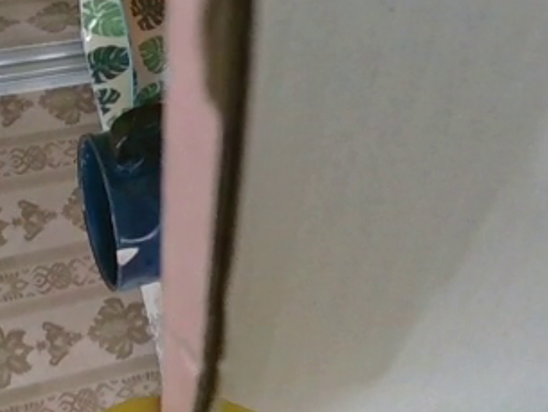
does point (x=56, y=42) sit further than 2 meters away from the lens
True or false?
False

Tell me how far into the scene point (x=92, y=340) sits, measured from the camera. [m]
0.771 meters

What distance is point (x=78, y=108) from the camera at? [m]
0.829 meters

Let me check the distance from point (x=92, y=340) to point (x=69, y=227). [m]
0.131 meters

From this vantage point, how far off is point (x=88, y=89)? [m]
0.839 meters

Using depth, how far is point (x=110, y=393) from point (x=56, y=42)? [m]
0.408 meters

